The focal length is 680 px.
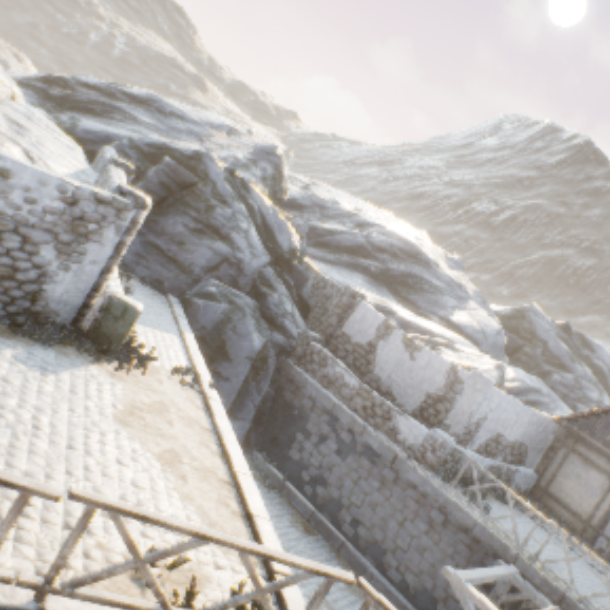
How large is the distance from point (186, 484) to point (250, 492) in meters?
1.14

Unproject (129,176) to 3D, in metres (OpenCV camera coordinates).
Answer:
(-4.72, -3.58, 19.85)

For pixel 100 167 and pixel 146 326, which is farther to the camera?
pixel 100 167

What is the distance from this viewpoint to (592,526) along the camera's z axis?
69.5ft

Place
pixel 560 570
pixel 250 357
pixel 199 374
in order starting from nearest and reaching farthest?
pixel 199 374 < pixel 560 570 < pixel 250 357

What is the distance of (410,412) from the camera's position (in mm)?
21280

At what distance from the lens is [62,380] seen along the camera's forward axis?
490 inches

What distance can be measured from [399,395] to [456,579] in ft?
27.3

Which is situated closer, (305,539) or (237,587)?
(237,587)

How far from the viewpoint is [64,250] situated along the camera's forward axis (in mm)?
13565

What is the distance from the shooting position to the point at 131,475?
10.5 meters

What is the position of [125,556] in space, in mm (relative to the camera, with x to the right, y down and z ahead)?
(-2090, 3039, 8552)

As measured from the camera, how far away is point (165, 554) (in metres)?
7.31

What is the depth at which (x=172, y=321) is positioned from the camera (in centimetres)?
2012

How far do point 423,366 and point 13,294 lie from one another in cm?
1239

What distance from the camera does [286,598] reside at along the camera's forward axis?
9.12 metres

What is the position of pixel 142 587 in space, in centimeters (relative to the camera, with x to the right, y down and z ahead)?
(-180, 327, 813)

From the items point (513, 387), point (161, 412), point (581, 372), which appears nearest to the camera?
point (161, 412)

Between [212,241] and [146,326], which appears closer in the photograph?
[146,326]

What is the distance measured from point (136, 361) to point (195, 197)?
10287 millimetres

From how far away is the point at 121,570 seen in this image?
723cm

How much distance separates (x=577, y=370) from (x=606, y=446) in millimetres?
19146

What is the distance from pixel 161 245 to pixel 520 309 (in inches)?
1060
